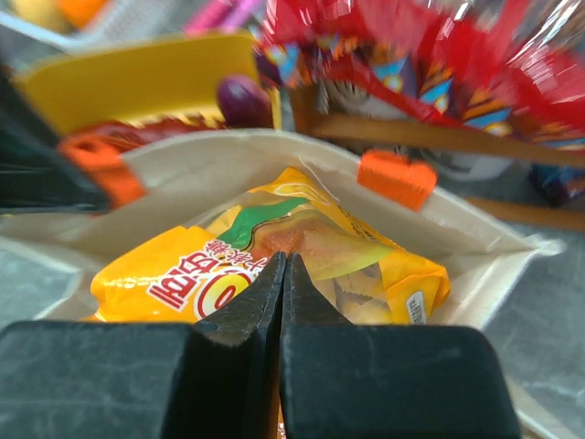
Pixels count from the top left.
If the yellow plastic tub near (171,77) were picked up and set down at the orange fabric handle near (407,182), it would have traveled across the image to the right.
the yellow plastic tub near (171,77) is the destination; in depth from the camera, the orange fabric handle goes farther
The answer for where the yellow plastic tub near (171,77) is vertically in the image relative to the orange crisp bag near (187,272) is up.
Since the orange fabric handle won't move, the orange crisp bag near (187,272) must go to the right in the image to meet it.
